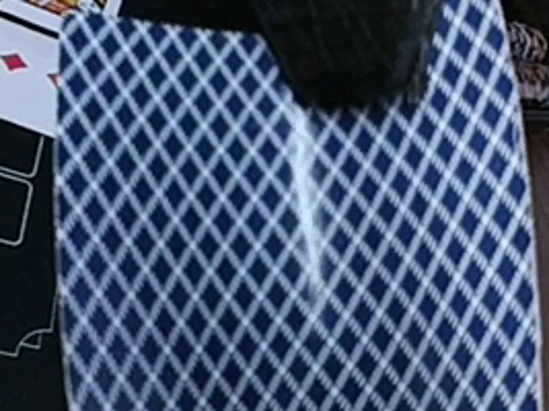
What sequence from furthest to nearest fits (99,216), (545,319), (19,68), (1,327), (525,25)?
(525,25)
(545,319)
(19,68)
(1,327)
(99,216)

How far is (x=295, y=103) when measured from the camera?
8.3 cm

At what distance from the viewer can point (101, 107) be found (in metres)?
0.076

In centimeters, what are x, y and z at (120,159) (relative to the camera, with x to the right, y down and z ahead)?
(-1.7, -0.5, 7.5)

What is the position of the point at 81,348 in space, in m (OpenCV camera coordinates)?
(-0.020, 0.015, 0.069)

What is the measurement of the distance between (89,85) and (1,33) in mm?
292

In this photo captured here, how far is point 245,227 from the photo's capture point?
3.02 inches

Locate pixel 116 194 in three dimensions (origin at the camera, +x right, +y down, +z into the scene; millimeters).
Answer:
(-17, -1, 74)

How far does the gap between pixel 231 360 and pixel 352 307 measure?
1.5 centimetres

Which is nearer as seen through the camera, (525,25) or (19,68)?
(19,68)

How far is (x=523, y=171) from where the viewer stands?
0.078 metres

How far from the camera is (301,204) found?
0.079 m

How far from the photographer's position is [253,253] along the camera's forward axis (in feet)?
0.250

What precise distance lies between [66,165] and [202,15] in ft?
1.193

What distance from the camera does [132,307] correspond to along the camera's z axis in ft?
0.234

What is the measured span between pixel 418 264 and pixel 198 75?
3.3cm

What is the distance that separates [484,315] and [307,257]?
0.021 metres

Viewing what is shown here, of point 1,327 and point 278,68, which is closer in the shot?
point 278,68

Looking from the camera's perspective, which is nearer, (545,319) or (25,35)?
(25,35)

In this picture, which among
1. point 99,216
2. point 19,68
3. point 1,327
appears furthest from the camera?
point 19,68

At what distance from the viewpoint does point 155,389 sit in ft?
0.229

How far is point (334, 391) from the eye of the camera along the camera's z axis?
74 millimetres
